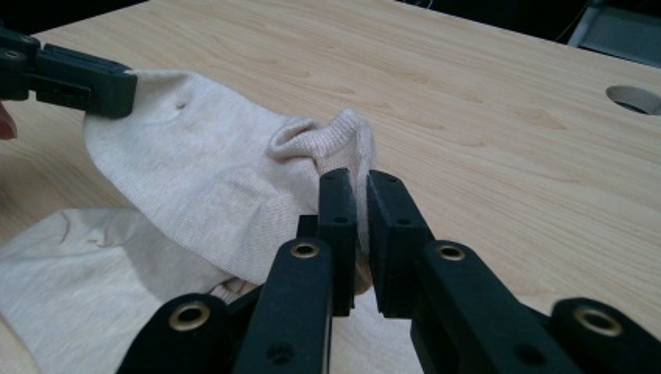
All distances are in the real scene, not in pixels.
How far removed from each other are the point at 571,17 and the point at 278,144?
157.6cm

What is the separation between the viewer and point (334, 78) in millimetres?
313

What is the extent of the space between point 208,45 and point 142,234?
24.3 centimetres

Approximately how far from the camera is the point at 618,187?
0.22 meters

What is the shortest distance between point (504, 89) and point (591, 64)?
12.1 centimetres

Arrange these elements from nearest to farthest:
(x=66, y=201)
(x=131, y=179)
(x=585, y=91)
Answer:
(x=131, y=179) < (x=66, y=201) < (x=585, y=91)

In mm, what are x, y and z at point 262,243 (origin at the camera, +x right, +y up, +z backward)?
(-22, -18, -110)

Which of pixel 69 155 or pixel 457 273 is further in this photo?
pixel 69 155

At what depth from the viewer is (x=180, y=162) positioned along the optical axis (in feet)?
0.50

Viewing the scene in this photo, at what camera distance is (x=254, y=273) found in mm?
110

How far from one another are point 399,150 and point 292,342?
0.21 metres

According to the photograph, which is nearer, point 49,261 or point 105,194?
point 49,261

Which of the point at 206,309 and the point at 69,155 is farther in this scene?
the point at 69,155

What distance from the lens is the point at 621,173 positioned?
23.2 cm

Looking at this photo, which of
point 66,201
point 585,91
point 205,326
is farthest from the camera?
point 585,91

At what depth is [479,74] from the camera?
0.33 m

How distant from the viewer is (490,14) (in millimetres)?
1249

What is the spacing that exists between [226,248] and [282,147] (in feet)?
0.14

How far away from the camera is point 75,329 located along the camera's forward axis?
153 millimetres

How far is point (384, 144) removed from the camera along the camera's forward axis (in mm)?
248

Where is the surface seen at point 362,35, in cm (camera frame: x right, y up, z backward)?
(3.8, 17.3, -38.1)

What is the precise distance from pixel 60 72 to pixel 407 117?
0.728 feet

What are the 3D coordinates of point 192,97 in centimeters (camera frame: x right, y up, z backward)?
(-6.8, 4.5, -16.9)
